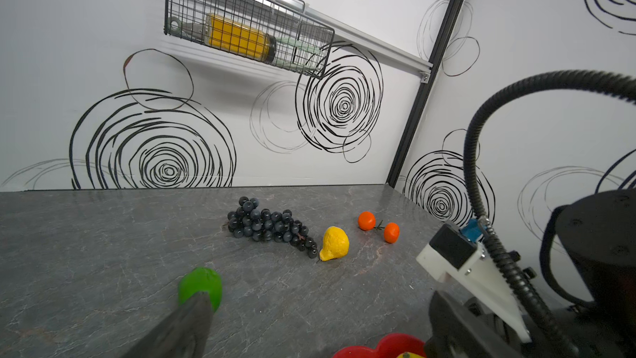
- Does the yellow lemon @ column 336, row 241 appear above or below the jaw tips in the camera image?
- above
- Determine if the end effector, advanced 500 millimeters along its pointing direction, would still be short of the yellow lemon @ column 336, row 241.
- no
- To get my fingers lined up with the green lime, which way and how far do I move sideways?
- left: 143 millimeters
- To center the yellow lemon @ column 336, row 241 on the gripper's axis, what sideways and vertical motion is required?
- right: 32 millimeters; down: 226 millimeters
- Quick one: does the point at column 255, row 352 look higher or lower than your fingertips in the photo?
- lower
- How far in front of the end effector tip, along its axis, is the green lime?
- 146 millimeters
